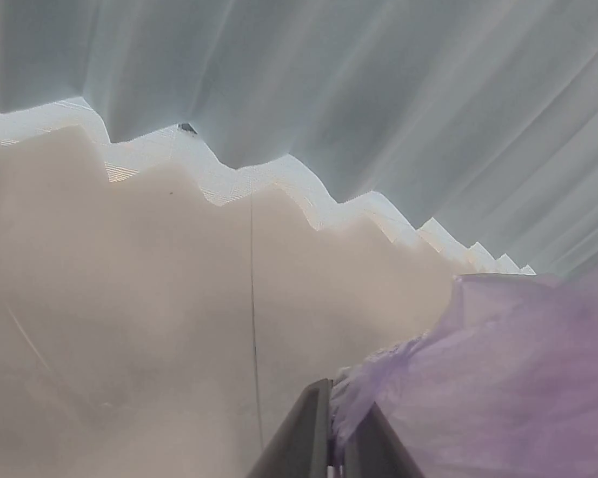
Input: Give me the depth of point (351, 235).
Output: 0.508 metres
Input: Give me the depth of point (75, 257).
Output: 0.261 metres
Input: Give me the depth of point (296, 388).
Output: 0.282 metres
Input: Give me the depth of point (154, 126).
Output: 0.388 metres
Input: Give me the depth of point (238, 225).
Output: 0.402 metres
